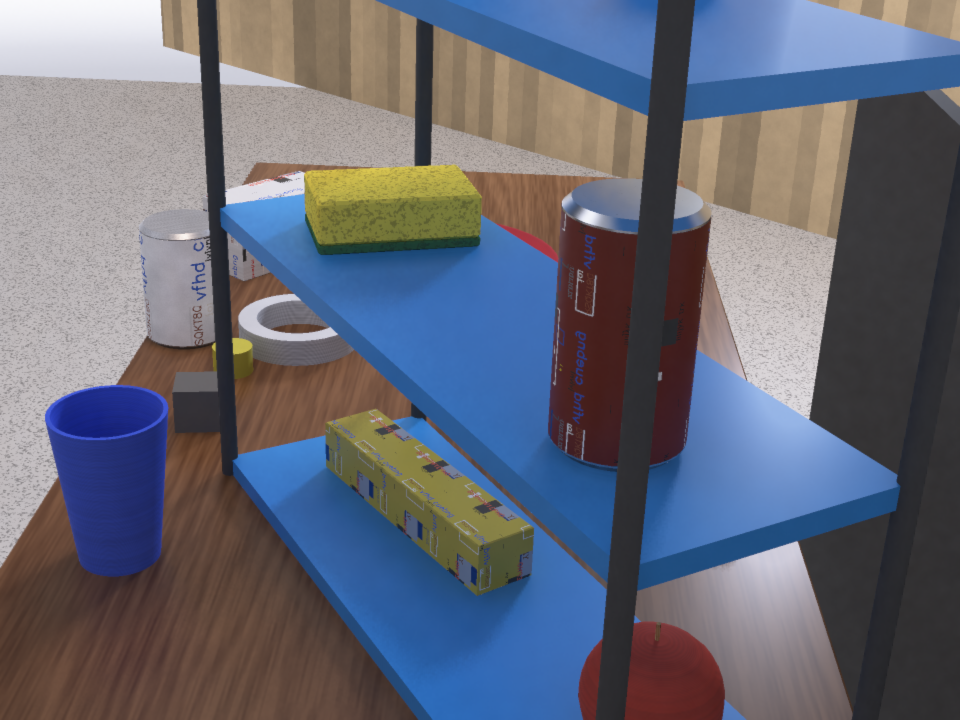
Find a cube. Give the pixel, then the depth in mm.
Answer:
(196, 402), 1079 mm

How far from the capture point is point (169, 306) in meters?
1.208

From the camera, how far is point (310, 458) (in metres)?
1.032

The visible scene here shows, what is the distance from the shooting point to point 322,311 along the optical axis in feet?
2.638

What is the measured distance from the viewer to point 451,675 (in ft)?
2.637

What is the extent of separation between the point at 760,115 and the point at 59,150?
93.18 inches

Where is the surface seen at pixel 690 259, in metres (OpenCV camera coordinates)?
(0.091, -0.043, 0.588)

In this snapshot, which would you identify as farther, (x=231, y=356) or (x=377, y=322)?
(x=231, y=356)

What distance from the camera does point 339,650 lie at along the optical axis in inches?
33.18

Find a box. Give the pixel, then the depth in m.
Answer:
[430,501], 0.908 m

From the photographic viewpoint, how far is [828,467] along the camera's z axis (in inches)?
25.14

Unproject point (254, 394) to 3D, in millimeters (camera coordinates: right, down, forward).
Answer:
(-190, 29, 1154)

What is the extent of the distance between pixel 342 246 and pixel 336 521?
0.669 feet

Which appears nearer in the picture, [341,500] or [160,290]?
[341,500]

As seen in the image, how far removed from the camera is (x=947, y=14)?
3717 millimetres

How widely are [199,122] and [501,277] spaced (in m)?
4.455

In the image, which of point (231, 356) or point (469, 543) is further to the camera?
point (231, 356)

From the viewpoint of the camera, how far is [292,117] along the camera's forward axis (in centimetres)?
519.4

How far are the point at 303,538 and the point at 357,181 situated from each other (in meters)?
0.245
